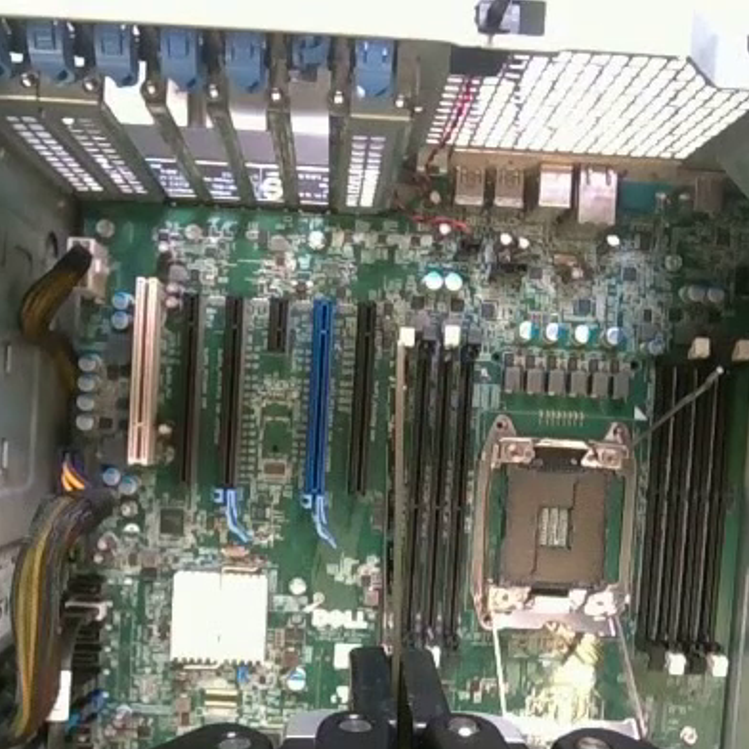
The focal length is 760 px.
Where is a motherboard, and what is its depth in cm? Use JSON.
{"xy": [300, 423], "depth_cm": 35.7}
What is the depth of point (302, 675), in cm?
35.7
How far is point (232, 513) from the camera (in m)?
0.34
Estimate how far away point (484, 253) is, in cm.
35.3
